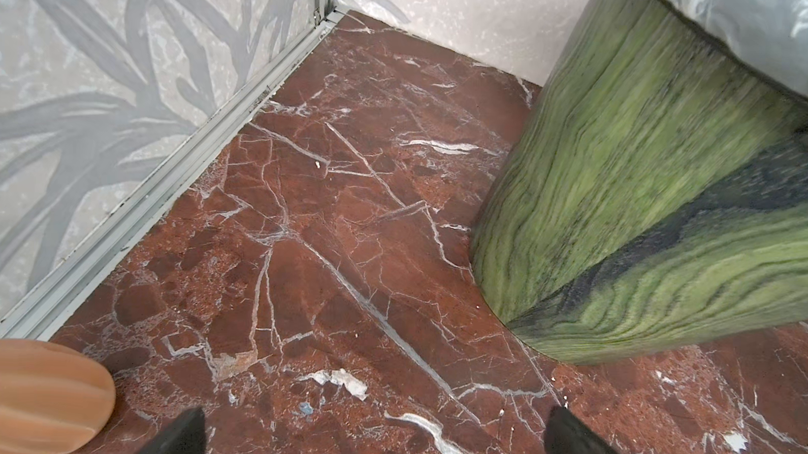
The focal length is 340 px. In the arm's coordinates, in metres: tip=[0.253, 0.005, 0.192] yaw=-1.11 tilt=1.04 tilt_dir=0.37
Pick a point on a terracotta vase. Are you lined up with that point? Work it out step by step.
Terracotta vase: pixel (3, 402)
Where the gripper would land, going straight down: (331, 453)
Error right in the image ≈ -0.163 m
Error up in the image ≈ 0.018 m
Image right, in the arm's axes = (cos(yaw), sin(yaw)) = (cos(-1.11), sin(-1.11)) = (0.445, -0.896)
Image up, in the arm's axes = (-sin(yaw), cos(yaw)) = (0.896, 0.445)
Move = error right * image right + error up * image up = -0.163 * (0.445, -0.896) + 0.018 * (0.896, 0.445) = (-0.056, 0.154) m
Target = tip + move = (0.253, 0.005) + (-0.056, 0.154) = (0.197, 0.159) m
Distance to move = sqrt((-0.056)^2 + 0.154^2) = 0.164 m
Lined up (within 0.02 m)? 0.164 >= 0.02, so no
